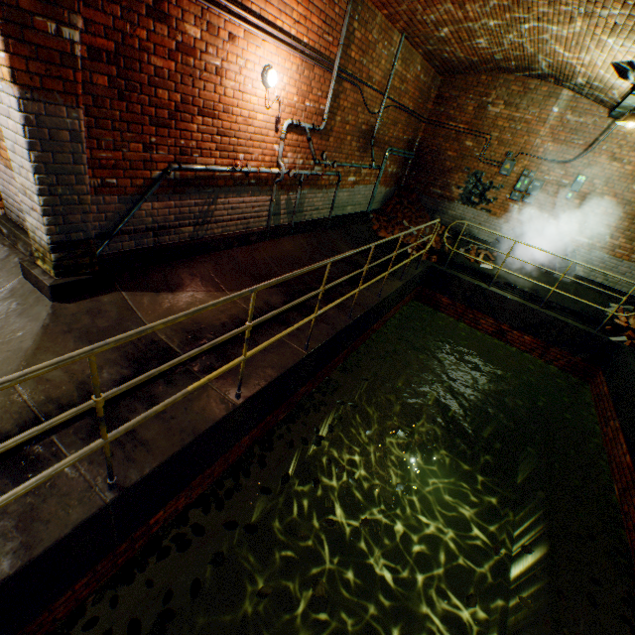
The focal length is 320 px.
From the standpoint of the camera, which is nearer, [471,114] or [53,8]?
[53,8]

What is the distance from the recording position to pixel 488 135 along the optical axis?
907cm

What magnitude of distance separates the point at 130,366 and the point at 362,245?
634cm

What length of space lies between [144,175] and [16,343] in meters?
2.18

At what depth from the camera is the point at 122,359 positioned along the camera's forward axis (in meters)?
3.20

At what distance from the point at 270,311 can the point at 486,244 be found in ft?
27.1

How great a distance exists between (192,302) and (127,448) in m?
2.08

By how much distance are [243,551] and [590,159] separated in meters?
12.1

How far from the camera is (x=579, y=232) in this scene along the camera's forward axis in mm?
8719

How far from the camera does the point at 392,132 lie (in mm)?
8414

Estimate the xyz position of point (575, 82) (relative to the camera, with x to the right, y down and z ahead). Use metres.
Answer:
(5.83, -5.29, 7.16)

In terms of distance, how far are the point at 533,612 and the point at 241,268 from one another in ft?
24.9

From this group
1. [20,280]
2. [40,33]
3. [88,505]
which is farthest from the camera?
[20,280]

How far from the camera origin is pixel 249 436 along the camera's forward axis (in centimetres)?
403

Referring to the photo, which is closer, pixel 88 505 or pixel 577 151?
pixel 88 505

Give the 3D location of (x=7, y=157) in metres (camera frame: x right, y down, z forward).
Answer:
(-3.28, -1.70, 3.36)

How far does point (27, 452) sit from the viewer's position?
2.39 metres

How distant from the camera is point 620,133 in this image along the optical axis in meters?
7.71

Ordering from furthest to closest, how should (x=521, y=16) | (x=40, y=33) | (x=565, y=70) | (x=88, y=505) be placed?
(x=565, y=70), (x=521, y=16), (x=40, y=33), (x=88, y=505)

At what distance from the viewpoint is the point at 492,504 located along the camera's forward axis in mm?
8211

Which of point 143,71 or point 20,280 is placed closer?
point 143,71

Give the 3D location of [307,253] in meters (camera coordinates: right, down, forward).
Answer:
(-0.21, -1.32, 6.53)

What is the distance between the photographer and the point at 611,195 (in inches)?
321
